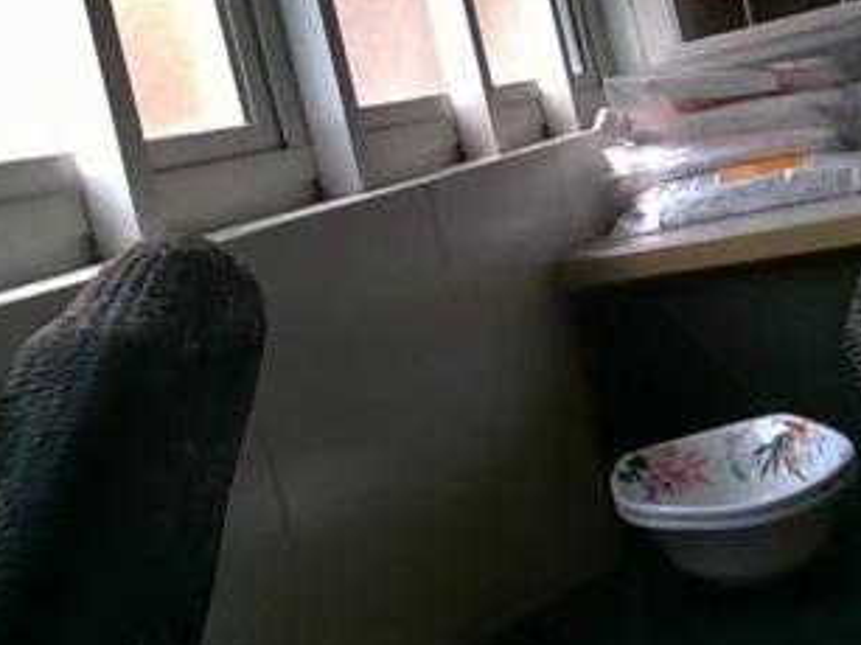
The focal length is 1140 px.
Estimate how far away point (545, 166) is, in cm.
87.8
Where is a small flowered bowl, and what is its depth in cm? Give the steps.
Pixel: (736, 480)
Edge pixels: (641, 531), (857, 470)
Size in the image = √((857 - 641)² + (531 - 470)²) = 224 px
Actual size ≈ 12.8 cm
Distance from the camera = focal length · actual size / size in the image = 1140 · 12.8 / 224 = 65.1 cm
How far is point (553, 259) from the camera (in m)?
0.862
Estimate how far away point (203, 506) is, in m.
0.087
